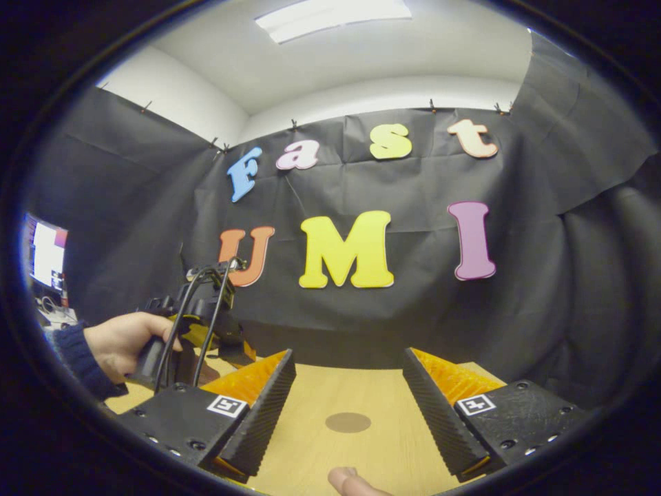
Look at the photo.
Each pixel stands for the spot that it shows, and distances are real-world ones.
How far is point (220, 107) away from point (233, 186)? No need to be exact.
Roughly 72in.
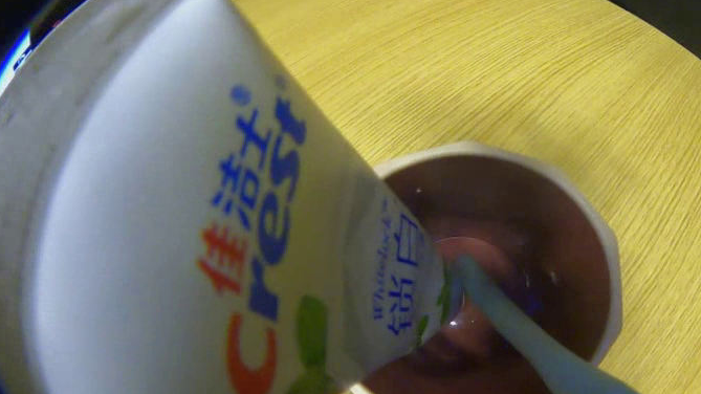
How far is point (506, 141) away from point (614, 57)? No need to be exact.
Roughly 6in.
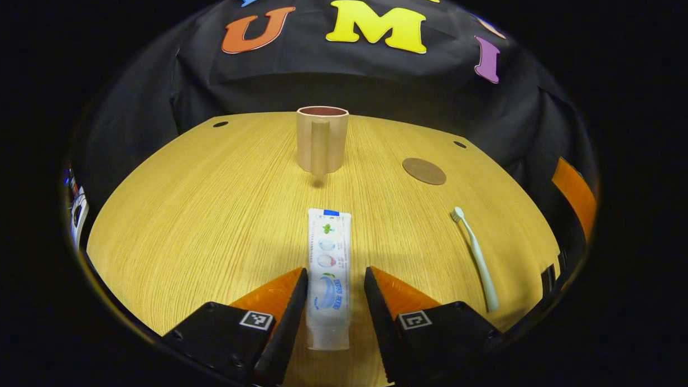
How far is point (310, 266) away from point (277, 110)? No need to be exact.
Roughly 24in.
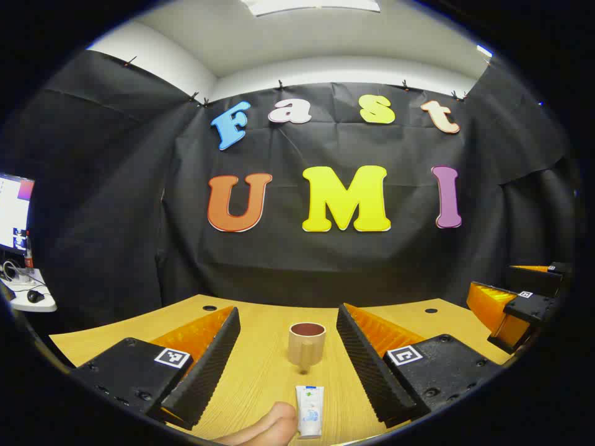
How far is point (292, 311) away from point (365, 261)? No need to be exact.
Roughly 13in.
